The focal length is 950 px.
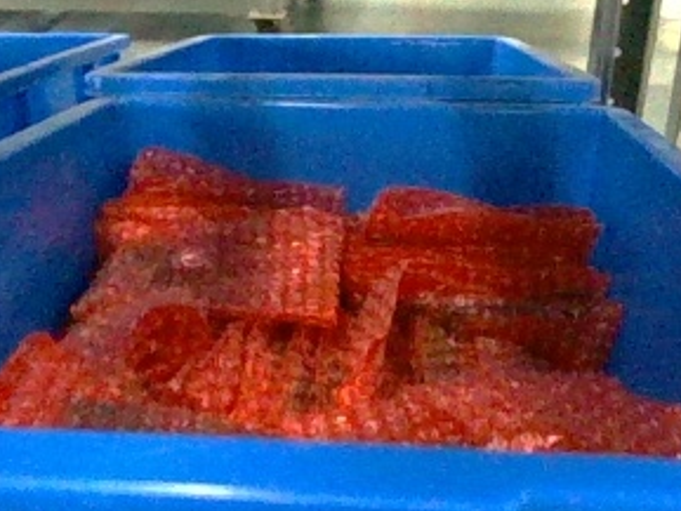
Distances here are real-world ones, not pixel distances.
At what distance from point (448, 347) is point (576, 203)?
7.65 inches

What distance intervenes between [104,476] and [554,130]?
0.500 meters

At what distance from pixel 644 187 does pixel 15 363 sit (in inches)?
12.64

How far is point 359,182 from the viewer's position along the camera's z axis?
646 mm

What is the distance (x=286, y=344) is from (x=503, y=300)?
0.138 m

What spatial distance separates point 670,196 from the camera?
0.443 metres

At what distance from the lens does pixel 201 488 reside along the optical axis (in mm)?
181

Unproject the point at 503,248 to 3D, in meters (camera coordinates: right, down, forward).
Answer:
(0.093, -0.003, 0.551)

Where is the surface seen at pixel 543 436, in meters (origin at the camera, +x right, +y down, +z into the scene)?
(0.071, 0.064, 0.329)

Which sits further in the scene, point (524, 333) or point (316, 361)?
point (524, 333)

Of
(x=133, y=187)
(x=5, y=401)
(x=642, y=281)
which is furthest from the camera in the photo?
(x=133, y=187)

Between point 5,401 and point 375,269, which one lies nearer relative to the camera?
point 5,401

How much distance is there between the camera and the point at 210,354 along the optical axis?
0.421m

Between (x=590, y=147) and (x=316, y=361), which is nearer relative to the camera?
(x=316, y=361)

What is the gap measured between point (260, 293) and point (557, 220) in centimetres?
18.3

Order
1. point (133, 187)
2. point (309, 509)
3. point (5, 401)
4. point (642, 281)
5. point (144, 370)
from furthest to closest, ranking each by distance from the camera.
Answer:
point (133, 187) → point (642, 281) → point (144, 370) → point (5, 401) → point (309, 509)

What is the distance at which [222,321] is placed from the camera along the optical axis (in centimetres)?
47.6

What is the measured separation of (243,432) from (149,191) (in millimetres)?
273

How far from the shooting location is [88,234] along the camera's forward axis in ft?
1.882

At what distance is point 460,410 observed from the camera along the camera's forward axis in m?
0.350

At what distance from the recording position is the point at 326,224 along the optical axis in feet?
1.823

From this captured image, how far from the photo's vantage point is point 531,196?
64.4 centimetres

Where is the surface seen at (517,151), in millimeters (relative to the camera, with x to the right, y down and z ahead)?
(117, -68, 637)
